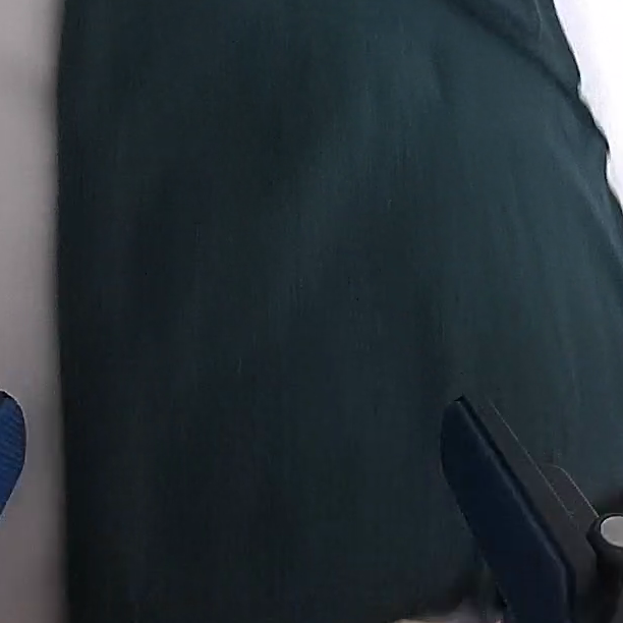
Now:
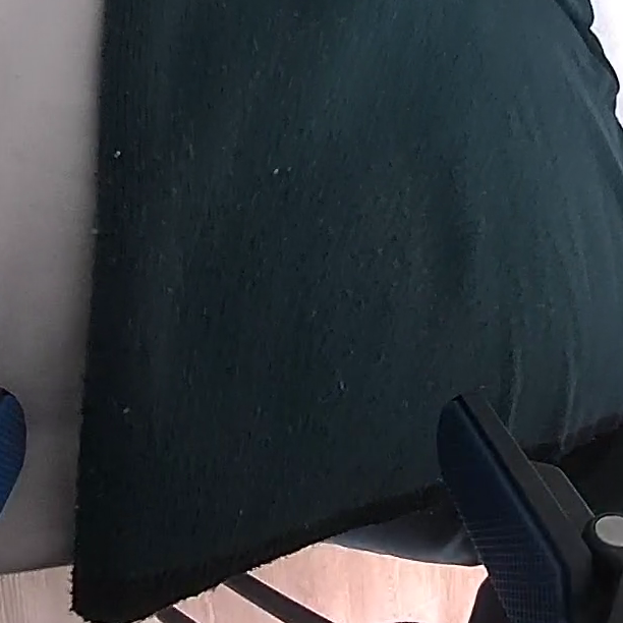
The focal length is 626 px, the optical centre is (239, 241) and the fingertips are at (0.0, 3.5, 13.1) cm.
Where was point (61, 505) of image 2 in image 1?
[55, 619]
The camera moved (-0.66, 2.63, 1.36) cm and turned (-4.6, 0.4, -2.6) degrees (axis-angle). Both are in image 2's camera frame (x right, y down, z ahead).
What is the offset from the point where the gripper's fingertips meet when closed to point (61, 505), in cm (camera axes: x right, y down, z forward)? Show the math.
In image 1: (55, 619)
Lens distortion: too large to triangulate
Depth by eye ≈ 12.0 cm
Right of the camera ≈ -3.8 cm
Down from the camera ≈ 5.6 cm
From the fingertips = (right, down, depth) − fingertips = (-3.8, 5.6, 12.0) − (0.0, 3.5, 13.1) = (-3.8, 2.1, -1.1) cm
Would the fingertips close on that exact spot? maybe
